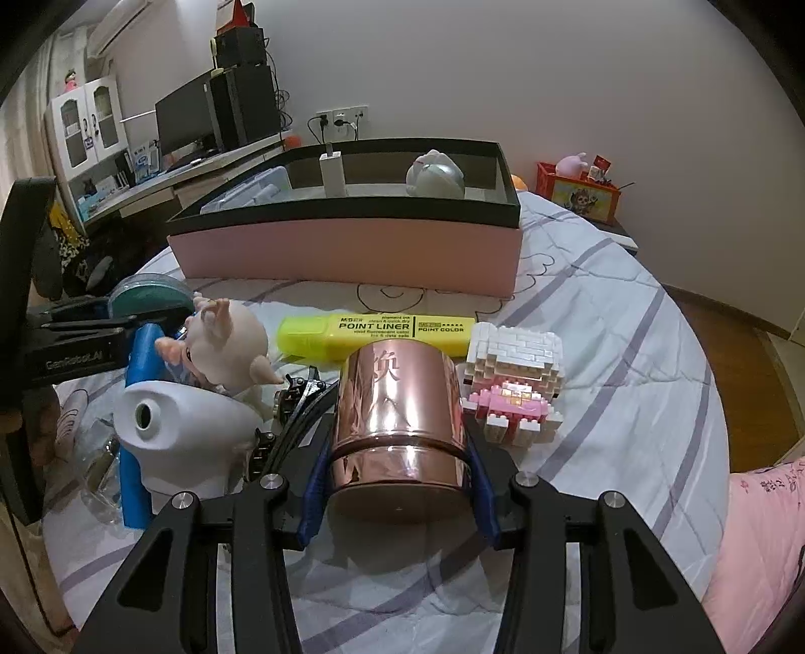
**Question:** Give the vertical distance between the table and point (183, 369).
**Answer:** 2.8 centimetres

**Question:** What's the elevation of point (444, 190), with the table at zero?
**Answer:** 2.8 centimetres

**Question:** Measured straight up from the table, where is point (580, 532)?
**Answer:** 2.9 centimetres

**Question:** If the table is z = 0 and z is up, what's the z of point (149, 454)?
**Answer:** 3.9 centimetres

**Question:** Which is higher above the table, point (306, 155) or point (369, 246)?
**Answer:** point (306, 155)

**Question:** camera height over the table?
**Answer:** 10.9 centimetres

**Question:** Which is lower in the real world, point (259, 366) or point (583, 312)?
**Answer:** point (583, 312)

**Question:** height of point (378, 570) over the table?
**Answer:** 0.0 centimetres

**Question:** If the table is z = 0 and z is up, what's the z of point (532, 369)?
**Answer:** 2.1 centimetres

